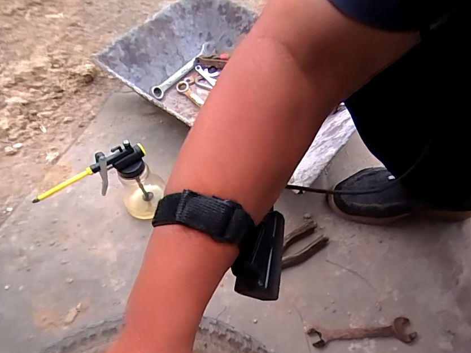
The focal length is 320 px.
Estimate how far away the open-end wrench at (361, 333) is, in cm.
49.5
